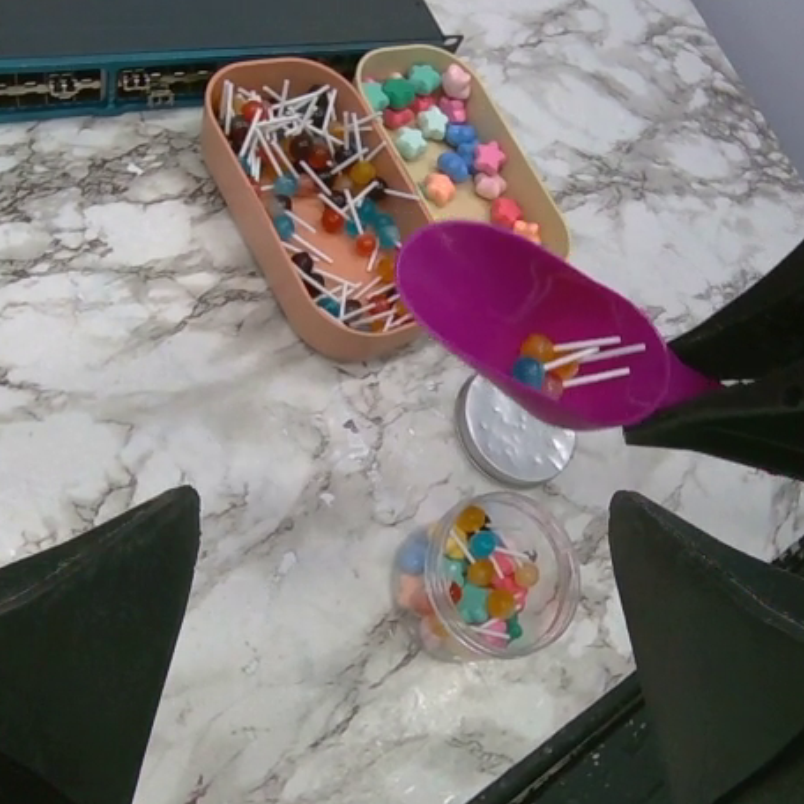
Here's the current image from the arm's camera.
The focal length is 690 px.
<question>The purple scoop at (482, 288) is on the left or the right of the end effector?</question>
<answer>The lateral correction needed for the purple scoop at (482, 288) is to the right.</answer>
<question>How much left-right adjustment before the fingers are lined up with the beige bowl at (332, 339)? A rough figure will do.</question>
<answer>Relative to the jaws, the side-to-side position of the beige bowl at (332, 339) is 5 centimetres left.</answer>
<question>Can you tell which is nearer the fingertips, the round silver lid at (521, 450) or the jar at (485, 579)?</question>
<answer>Among the round silver lid at (521, 450) and the jar at (485, 579), the end effector's fingertips are closer to the jar.</answer>
